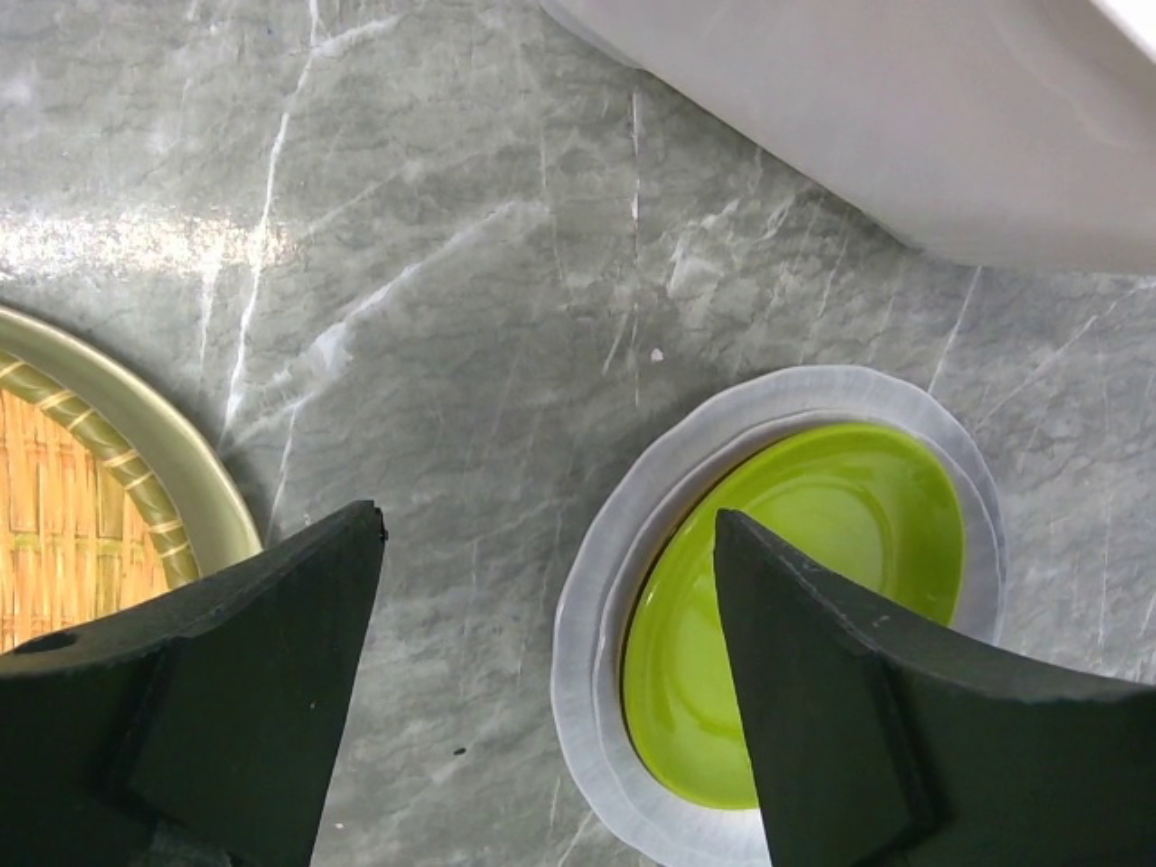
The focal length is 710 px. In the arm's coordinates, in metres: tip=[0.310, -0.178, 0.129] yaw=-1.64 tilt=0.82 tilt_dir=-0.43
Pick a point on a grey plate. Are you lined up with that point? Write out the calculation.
Grey plate: at (781, 405)
Spot straight below the gripper: (447, 448)
Gap right in the image: about 0.111 m
Gap up in the image: about 0.018 m
Image right, in the arm's axes = (cos(yaw), sin(yaw)) = (cos(-1.64), sin(-1.64)) = (-0.069, -0.998)
Image up, in the arm's axes = (-sin(yaw), cos(yaw)) = (0.998, -0.069)
Move = gap right * image right + gap up * image up = 0.111 * (-0.069, -0.998) + 0.018 * (0.998, -0.069) = (0.010, -0.112) m
New position = tip + move = (0.310, -0.178) + (0.010, -0.112) = (0.320, -0.290) m
Length of the move = sqrt(0.010^2 + (-0.112)^2) = 0.112 m
Lined up (within 0.02 m)? 0.112 >= 0.02, so no
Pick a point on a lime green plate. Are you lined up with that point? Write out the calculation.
Lime green plate: at (857, 495)
Spot straight below the gripper: (447, 448)
Gap right in the image: about 0.139 m
Gap up in the image: about -0.015 m
Image right, in the arm's axes = (cos(yaw), sin(yaw)) = (cos(-1.64), sin(-1.64)) = (-0.069, -0.998)
Image up, in the arm's axes = (-sin(yaw), cos(yaw)) = (0.998, -0.069)
Move = gap right * image right + gap up * image up = 0.139 * (-0.069, -0.998) + (-0.015) * (0.998, -0.069) = (-0.025, -0.138) m
New position = tip + move = (0.310, -0.178) + (-0.025, -0.138) = (0.285, -0.316) m
Length of the move = sqrt((-0.025)^2 + (-0.138)^2) = 0.140 m
Lined up (within 0.02 m)? 0.140 >= 0.02, so no
